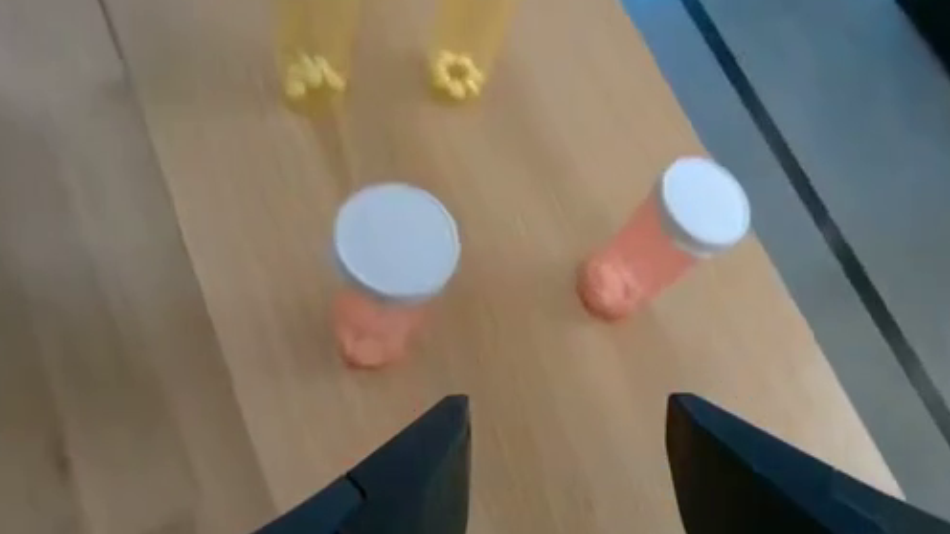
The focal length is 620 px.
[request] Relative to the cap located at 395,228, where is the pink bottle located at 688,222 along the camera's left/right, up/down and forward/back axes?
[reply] right by 6.9 centimetres, up by 0.5 centimetres, forward by 2.8 centimetres
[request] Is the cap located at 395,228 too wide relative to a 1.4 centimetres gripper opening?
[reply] yes
